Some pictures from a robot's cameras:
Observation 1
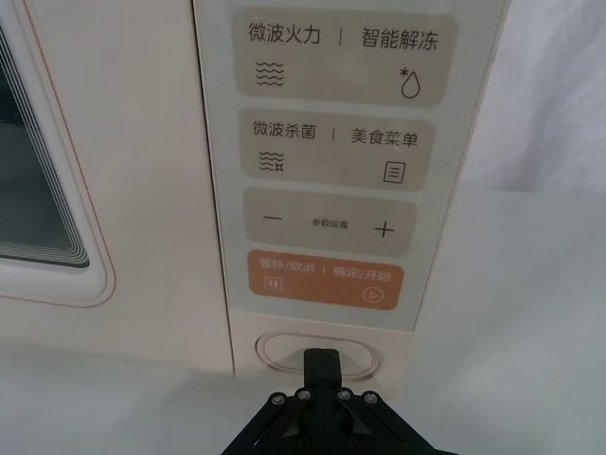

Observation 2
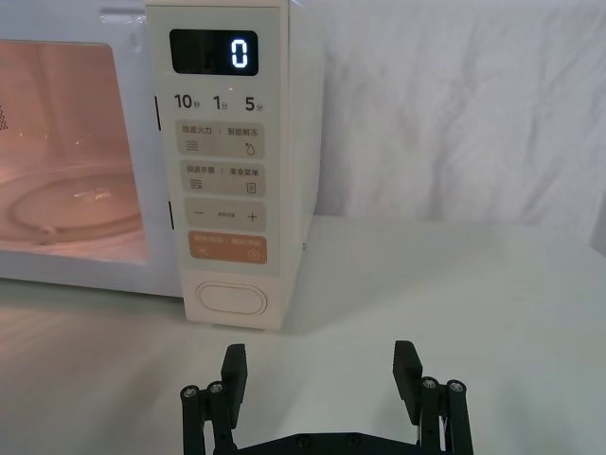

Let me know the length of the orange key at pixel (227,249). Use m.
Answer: 0.058 metres
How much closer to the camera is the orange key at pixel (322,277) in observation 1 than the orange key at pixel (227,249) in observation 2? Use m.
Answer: 0.131 metres
